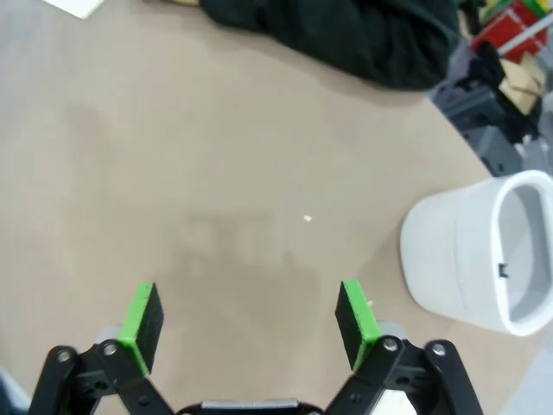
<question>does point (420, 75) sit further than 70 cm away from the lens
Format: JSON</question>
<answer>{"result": false}</answer>
